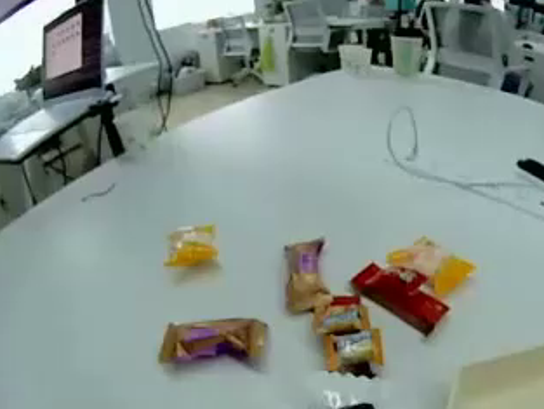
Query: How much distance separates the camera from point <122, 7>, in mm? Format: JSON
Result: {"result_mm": 3898}
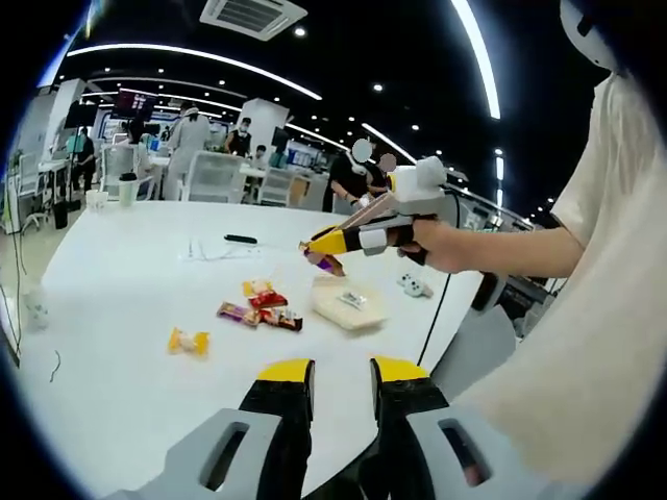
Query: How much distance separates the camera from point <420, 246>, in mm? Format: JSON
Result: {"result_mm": 297}
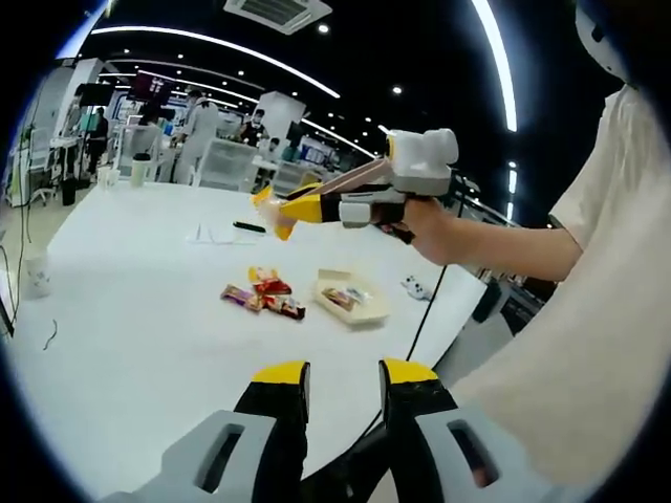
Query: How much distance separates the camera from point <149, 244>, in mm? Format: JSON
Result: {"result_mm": 402}
